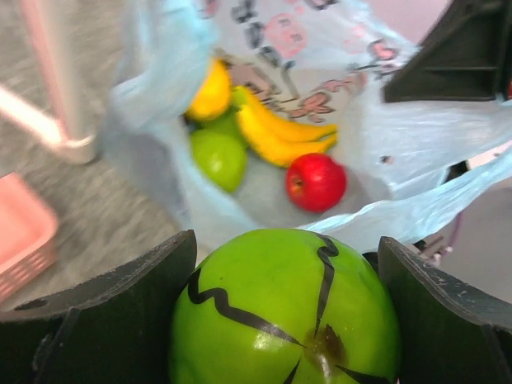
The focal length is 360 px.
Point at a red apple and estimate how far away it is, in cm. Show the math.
Pixel: (317, 177)
Edges: (285, 182), (345, 182)
Size in pixels = 345 - 285 = 60 px
Actual size ≈ 7.8 cm
Depth = focal length × actual size / size in pixels = 360 × 7.8 / 60 = 46.8 cm
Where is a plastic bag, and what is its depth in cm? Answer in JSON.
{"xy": [309, 49], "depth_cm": 31.7}
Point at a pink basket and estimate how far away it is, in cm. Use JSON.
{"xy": [6, 219], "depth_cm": 33.9}
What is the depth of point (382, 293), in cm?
11.2
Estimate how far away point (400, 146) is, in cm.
29.6
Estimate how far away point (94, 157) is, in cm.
39.9
